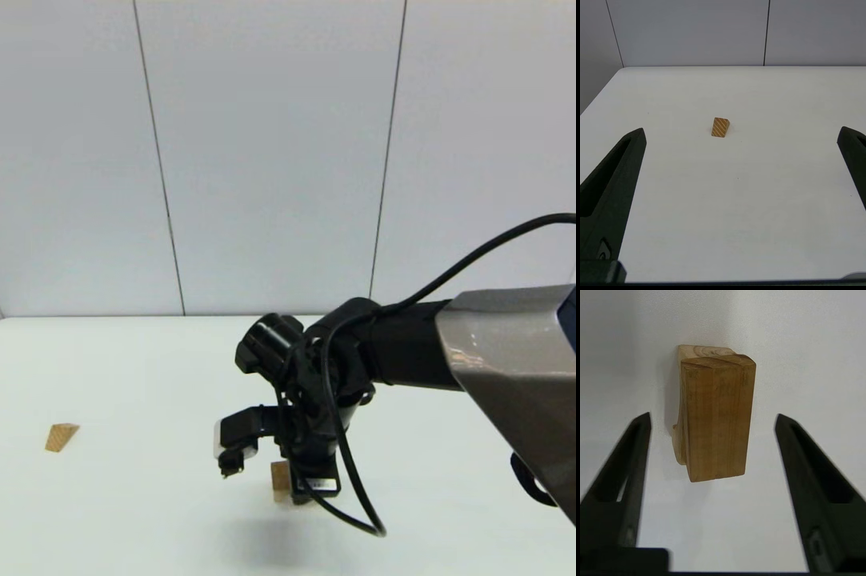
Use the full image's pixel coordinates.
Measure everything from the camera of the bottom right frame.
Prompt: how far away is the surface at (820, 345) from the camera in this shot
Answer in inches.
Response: 8.7

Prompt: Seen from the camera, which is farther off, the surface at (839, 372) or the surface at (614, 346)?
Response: surface at (839, 372)

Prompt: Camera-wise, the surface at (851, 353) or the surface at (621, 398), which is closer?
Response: surface at (621, 398)

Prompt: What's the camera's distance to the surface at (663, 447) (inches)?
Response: 8.7

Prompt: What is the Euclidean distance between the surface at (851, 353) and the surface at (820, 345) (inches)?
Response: 1.3

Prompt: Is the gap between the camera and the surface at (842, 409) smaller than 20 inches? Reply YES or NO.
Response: YES.

